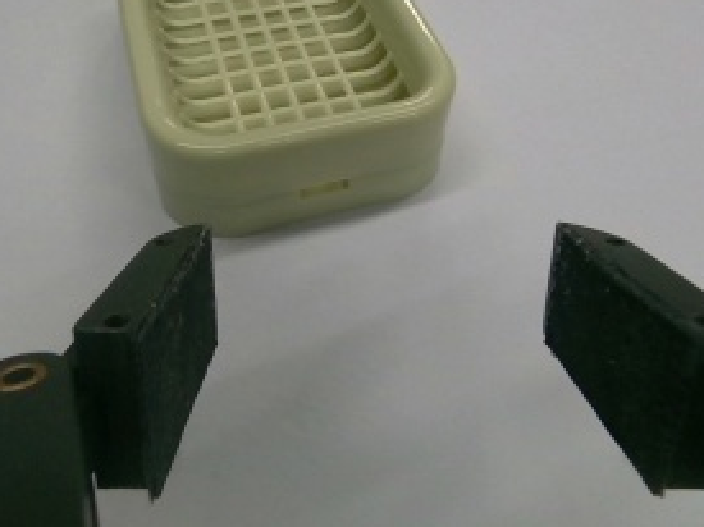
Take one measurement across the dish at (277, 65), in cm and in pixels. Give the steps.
Actual size ≈ 8.3 cm
Edge pixels: (137, 88), (427, 25)
Size in pixels = √((427 − 137)² + (88 − 25)²) = 297 px
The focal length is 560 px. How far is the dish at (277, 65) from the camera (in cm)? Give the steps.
Depth = focal length × actual size / size in pixels = 560 × 8.3 / 297 = 15.6 cm
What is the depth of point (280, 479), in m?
0.122
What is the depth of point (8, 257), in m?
0.151
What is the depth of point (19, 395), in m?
0.062
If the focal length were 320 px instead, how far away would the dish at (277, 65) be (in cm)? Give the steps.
Depth = focal length × actual size / size in pixels = 320 × 8.3 / 297 = 8.9 cm
